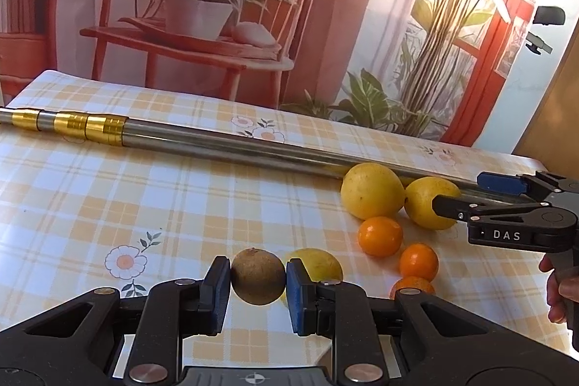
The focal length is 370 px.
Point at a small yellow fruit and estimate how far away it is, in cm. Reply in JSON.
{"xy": [372, 191], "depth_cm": 31.1}
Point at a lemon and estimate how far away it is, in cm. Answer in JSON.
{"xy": [320, 264], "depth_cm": 23.4}
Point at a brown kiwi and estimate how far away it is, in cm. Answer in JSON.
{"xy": [258, 277], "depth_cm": 13.3}
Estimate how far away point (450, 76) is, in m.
0.703
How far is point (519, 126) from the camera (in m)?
0.847
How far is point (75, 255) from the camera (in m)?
0.244
